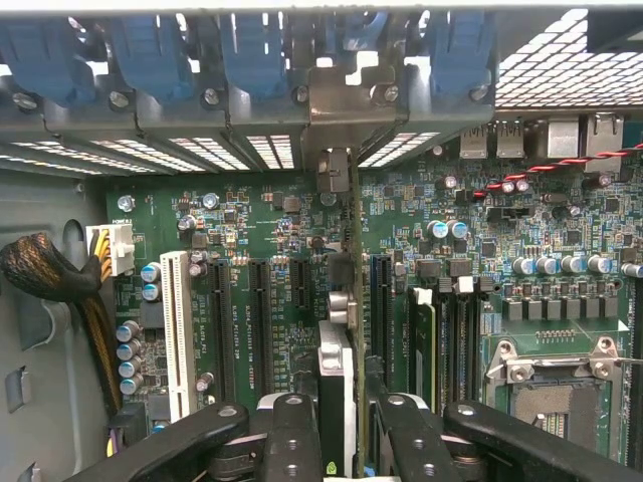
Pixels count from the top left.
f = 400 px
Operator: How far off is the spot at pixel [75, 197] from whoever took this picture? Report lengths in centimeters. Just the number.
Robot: 18.1
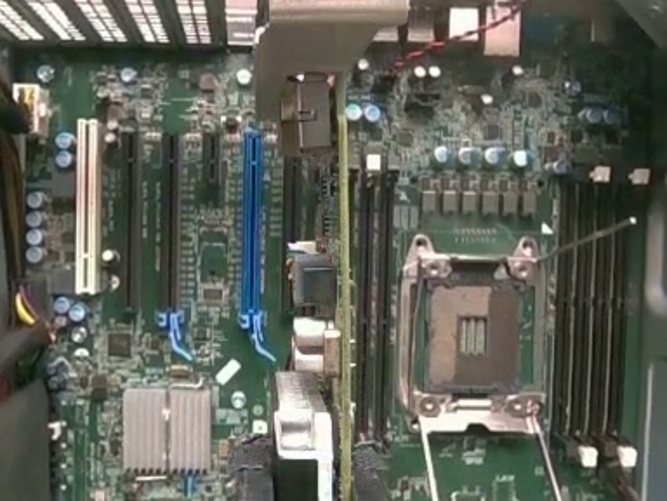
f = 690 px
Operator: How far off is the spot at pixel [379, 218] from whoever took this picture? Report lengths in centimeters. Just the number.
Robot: 35.5
